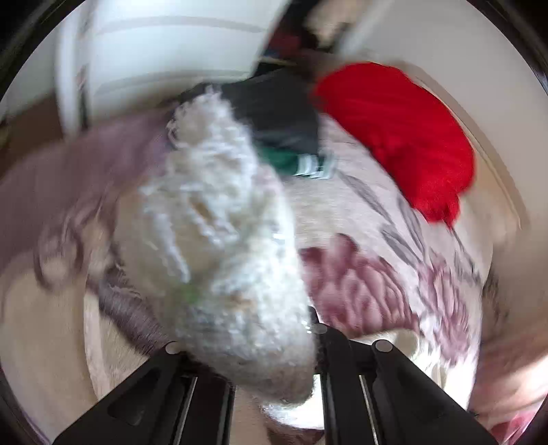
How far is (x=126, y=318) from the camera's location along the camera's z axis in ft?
0.691

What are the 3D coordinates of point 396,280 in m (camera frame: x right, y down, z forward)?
(0.322, 0.123, 0.474)

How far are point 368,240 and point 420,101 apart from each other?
815 millimetres

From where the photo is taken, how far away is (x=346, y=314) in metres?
0.355

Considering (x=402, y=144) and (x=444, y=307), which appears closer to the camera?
(x=444, y=307)

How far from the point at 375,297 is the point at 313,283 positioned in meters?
0.170

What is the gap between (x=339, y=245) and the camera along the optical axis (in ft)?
1.448

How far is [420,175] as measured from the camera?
0.674 metres

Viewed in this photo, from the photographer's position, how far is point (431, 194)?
71.2cm

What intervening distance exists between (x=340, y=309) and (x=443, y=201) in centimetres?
83.7

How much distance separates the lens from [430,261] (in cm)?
61.4

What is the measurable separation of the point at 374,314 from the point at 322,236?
20.6 cm

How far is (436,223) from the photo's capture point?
83.2 centimetres

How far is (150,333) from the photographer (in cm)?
21.5

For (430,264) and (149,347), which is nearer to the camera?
(149,347)

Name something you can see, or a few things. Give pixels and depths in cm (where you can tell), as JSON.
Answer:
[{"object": "dark garment", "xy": [284, 113]}, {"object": "fuzzy white garment", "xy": [219, 240]}, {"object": "red garment", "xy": [403, 137], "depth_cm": 69.0}, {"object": "white cabinet", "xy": [164, 51]}, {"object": "floral bedspread", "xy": [359, 274], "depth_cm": 42.4}]

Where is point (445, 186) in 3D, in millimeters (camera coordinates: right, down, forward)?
(795, -220, 713)
